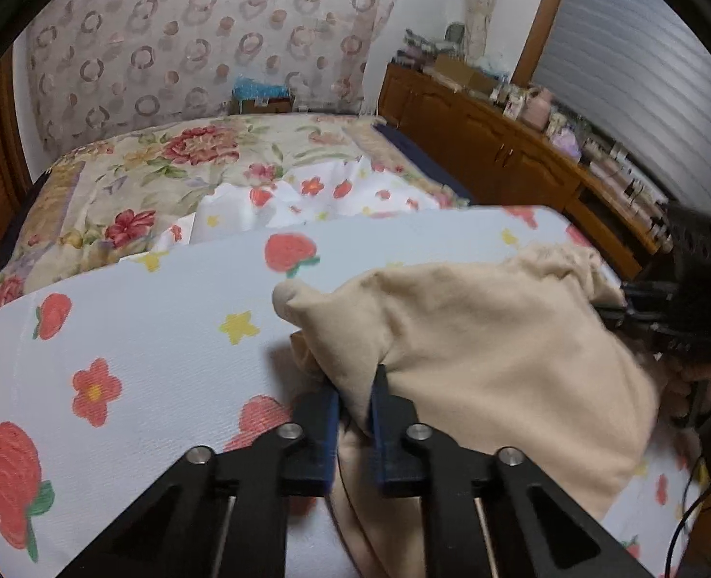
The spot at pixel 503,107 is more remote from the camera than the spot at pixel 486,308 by 1.059m.
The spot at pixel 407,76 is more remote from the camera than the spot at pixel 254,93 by 0.210m.
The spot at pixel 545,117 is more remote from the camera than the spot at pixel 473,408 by 1.019m.
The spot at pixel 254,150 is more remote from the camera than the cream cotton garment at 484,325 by 0.628m.
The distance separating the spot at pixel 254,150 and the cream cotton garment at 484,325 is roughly 0.839m.
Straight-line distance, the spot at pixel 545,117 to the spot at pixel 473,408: 1.679m.
